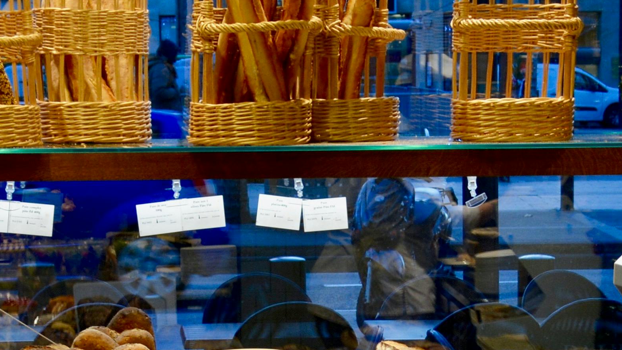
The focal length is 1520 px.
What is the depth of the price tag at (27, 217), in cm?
531.6
